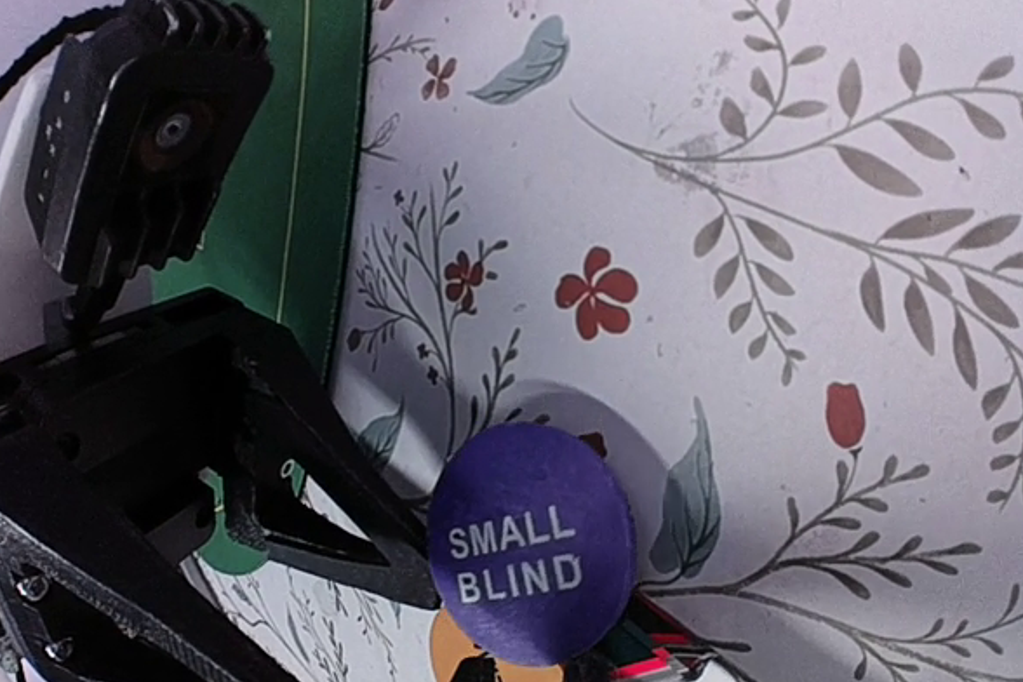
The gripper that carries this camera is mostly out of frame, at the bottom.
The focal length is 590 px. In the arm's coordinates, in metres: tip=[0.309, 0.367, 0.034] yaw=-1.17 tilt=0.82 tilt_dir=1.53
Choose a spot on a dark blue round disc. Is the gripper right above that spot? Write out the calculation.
Dark blue round disc: at (529, 522)
Going straight down, the gripper lands at: (612, 624)
Error right in the picture ≈ -0.009 m
Error up in the picture ≈ 0.025 m
Picture right, in the arm's axes = (cos(yaw), sin(yaw)) = (cos(-1.17), sin(-1.17)) = (0.390, -0.921)
Picture up, in the arm's axes = (-sin(yaw), cos(yaw)) = (0.921, 0.390)
Move = error right × picture right + error up × picture up = -0.009 × (0.390, -0.921) + 0.025 × (0.921, 0.390) = (0.020, 0.018) m
New position = tip + move = (0.309, 0.367) + (0.020, 0.018) = (0.329, 0.385) m
Length of the move = √(0.020² + 0.018²) = 0.027 m
Lined up (within 0.02 m)? 0.027 ≥ 0.02, so no
